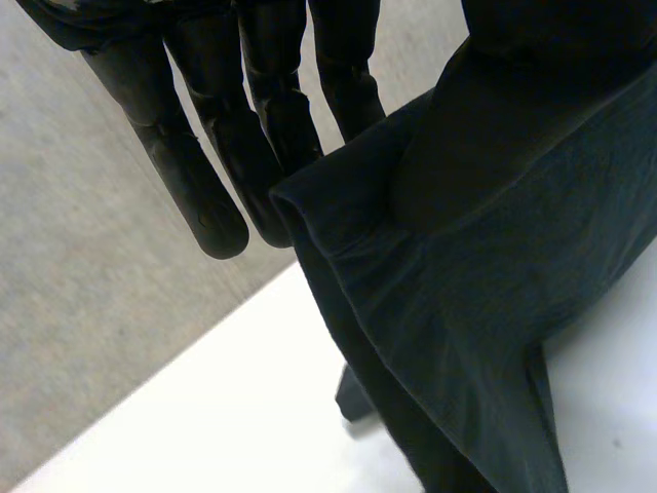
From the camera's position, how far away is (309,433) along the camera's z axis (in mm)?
428

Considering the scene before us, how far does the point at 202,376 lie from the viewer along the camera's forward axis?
64.5 cm

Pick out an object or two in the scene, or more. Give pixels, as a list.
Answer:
- cloth (482,258)

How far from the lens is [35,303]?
2.137ft

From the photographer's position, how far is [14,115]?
0.627 metres

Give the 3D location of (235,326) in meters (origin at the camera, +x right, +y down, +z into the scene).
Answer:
(-0.174, 0.141, 0.746)

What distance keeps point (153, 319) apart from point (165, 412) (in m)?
0.192

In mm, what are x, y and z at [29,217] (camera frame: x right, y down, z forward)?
(-483, -53, 643)

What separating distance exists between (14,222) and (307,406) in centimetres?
55.1

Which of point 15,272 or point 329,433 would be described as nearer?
point 329,433

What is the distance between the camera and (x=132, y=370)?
72.7 centimetres

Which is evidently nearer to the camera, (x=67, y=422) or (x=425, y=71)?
(x=67, y=422)

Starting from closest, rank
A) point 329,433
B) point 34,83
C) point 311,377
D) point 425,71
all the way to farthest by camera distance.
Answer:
point 329,433, point 311,377, point 34,83, point 425,71

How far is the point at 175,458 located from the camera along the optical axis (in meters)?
0.506

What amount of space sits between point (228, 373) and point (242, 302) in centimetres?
22.3

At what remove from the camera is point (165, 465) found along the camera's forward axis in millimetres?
502

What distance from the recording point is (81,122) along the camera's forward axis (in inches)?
26.44

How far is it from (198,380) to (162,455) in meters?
0.133
